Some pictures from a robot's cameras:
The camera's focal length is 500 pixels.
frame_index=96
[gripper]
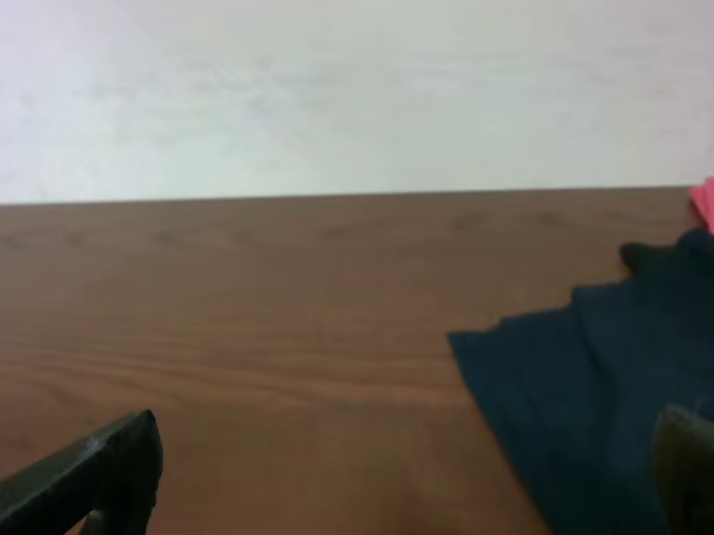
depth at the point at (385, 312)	41.0 cm
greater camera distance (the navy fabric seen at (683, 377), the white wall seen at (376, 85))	The white wall
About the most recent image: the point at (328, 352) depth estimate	37.4 cm
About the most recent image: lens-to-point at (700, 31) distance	47.2 cm
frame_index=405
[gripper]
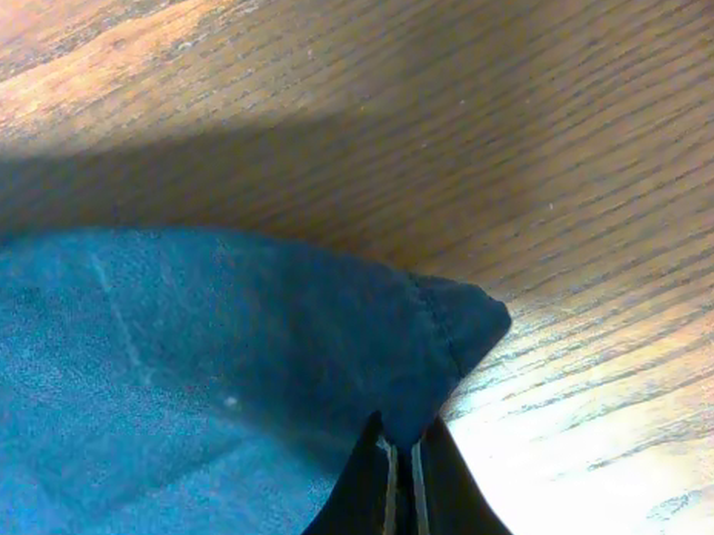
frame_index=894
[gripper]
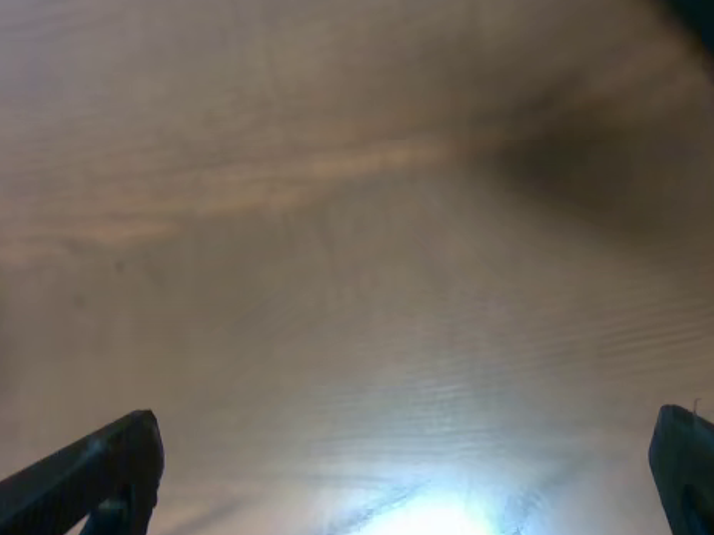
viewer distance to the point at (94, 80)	40.0 cm
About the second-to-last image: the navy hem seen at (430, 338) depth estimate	14.0 cm
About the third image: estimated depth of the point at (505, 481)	26.0 cm
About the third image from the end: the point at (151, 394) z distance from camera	36.0 cm
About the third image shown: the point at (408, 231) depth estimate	29.9 cm
